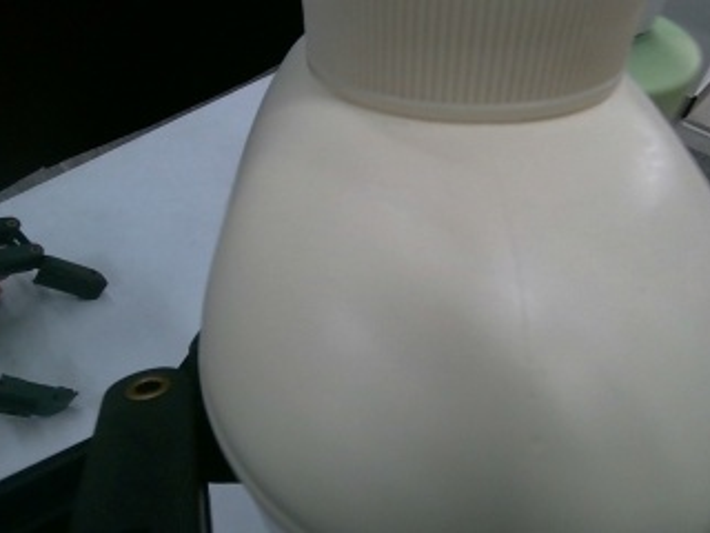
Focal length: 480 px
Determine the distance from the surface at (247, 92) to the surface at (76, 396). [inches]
13.5 in.

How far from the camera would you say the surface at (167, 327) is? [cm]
33.3 cm.

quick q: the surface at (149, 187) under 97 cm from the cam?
Yes.

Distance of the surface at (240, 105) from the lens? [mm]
495 mm.

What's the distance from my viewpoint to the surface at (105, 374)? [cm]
31.3 cm.

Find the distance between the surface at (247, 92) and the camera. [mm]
510 mm.

